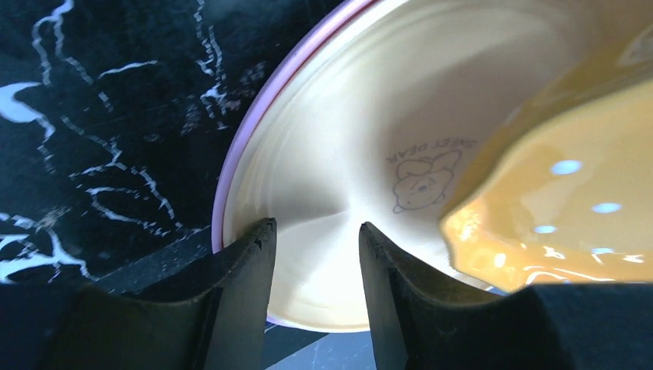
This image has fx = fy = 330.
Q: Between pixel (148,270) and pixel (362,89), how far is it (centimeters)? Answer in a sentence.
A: The distance from pixel (362,89) to pixel (148,270) is 12.3cm.
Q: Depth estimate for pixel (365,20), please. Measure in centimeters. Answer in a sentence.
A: In this image, the depth of pixel (365,20) is roughly 10.2cm.
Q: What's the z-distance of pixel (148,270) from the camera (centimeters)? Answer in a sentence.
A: From where the picture was taken, pixel (148,270) is about 15.1cm away.
